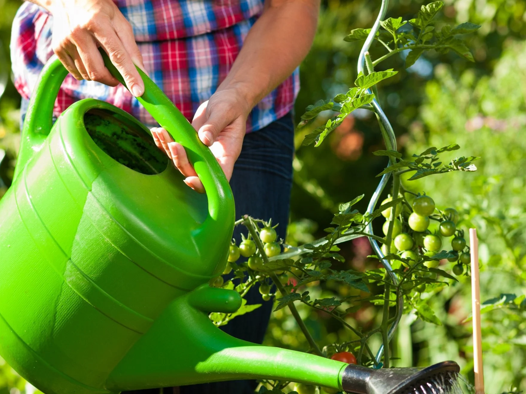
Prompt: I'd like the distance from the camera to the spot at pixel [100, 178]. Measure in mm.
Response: Depth: 1211 mm.

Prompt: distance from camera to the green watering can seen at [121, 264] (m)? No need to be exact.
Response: Its depth is about 1.19 m.

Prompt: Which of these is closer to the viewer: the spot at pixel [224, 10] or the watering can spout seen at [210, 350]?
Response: Closer: the watering can spout seen at [210, 350]

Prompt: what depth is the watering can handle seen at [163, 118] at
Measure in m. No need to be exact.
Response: It's roughly 1.26 m from the lens.

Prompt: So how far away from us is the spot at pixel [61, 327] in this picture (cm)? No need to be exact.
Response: 121 cm or so.

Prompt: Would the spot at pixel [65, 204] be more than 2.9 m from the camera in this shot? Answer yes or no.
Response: No

